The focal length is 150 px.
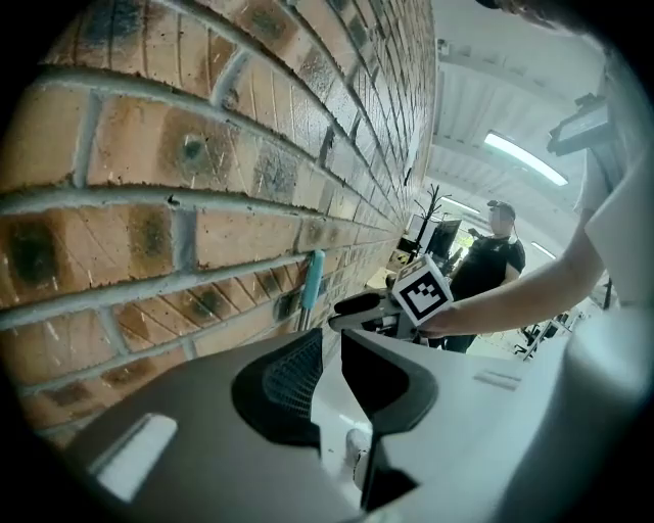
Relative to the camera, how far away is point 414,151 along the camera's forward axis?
706mm

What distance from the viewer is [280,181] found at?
136 mm

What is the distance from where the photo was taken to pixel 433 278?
18.0 centimetres

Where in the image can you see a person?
[491, 256]

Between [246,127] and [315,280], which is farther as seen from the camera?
[315,280]

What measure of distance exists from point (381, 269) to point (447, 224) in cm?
205.5

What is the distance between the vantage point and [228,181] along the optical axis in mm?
96

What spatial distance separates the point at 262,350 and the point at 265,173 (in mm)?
134

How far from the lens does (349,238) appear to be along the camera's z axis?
1.220ft

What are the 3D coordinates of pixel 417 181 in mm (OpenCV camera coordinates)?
(1007, -879, 1516)

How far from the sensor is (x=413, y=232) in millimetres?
2997

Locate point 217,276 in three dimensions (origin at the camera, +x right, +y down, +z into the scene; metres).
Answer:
(-0.099, 0.016, 0.119)

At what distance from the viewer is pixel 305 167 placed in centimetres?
15.4

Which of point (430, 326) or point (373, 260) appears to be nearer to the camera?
point (430, 326)

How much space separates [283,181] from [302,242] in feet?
0.30

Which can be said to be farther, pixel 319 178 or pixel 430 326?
pixel 430 326

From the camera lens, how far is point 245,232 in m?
0.13

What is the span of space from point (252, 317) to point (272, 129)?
0.677ft
